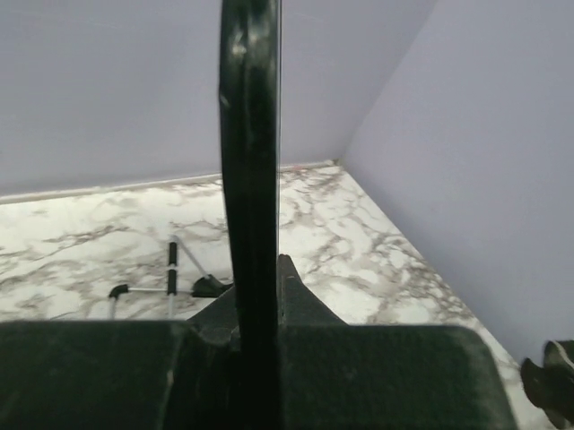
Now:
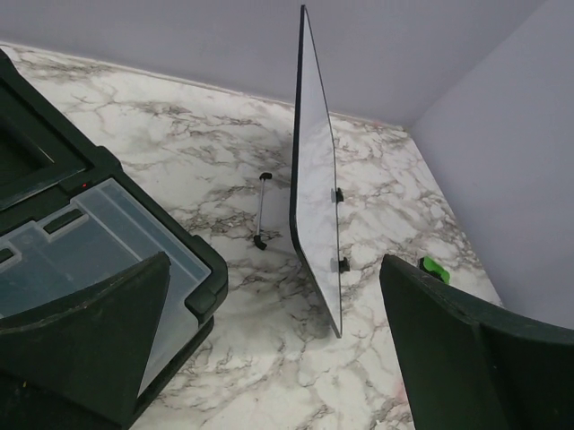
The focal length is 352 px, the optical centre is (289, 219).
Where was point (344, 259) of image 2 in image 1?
hidden
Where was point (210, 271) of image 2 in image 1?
out of view
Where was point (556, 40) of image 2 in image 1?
[475, 25]
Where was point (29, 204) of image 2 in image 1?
out of view
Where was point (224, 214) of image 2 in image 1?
hidden
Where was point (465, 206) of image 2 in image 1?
[429, 239]
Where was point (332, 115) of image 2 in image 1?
hidden
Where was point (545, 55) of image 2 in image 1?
[468, 45]
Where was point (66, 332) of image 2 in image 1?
on the gripper
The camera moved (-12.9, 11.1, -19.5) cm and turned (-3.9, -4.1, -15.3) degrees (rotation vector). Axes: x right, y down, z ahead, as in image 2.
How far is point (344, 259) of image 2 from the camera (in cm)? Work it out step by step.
Same point in image 1: hidden, so can't triangulate
Depth by eye ~ 58.7 cm
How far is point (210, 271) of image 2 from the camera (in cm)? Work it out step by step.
Same point in image 1: out of view, so can't triangulate
Depth by eye ~ 26.2 cm
